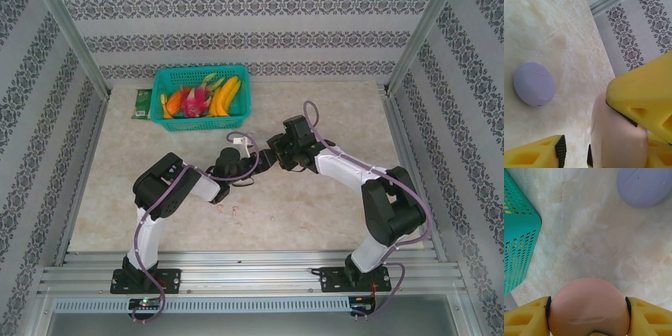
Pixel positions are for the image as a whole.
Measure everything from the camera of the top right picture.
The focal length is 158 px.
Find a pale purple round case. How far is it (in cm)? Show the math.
Position in the image: (534, 83)
Edges: (517, 68), (550, 100)
Apparent span = √((550 - 517)² + (100 - 68)²) = 46 px
True span ≈ 4.7 cm
Distance = focal length · true span / apparent span = 158 · 4.7 / 46 = 16.1 cm
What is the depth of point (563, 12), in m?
0.340
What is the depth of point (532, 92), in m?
0.155
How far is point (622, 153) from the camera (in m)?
0.064
